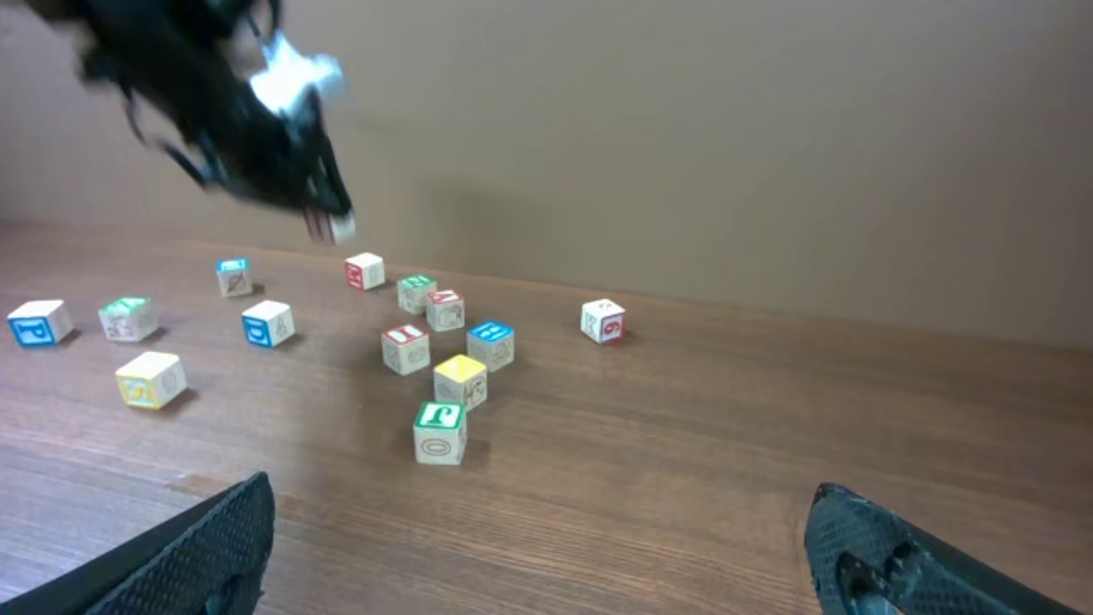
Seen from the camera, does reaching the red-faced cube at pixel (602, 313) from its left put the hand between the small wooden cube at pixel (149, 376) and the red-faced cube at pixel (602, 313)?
yes
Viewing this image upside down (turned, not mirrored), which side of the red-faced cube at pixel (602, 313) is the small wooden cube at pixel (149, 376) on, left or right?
right
